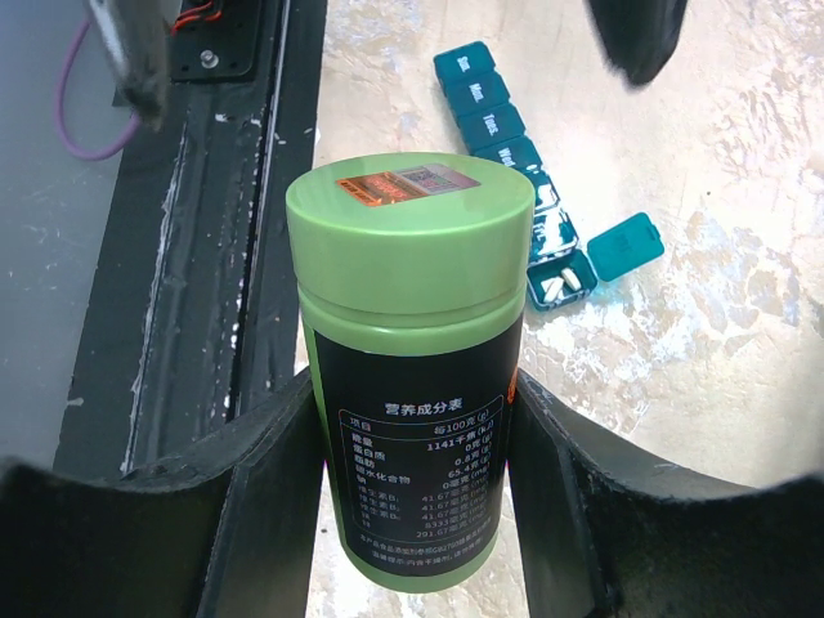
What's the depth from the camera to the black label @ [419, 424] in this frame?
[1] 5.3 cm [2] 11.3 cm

[2]

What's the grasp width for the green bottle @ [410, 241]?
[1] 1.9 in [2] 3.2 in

[1]

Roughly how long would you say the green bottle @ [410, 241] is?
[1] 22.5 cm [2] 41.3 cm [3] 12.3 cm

[3]

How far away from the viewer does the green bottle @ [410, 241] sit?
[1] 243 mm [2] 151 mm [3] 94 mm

[3]

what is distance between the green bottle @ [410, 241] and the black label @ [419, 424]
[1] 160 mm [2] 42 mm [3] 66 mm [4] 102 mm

[2]

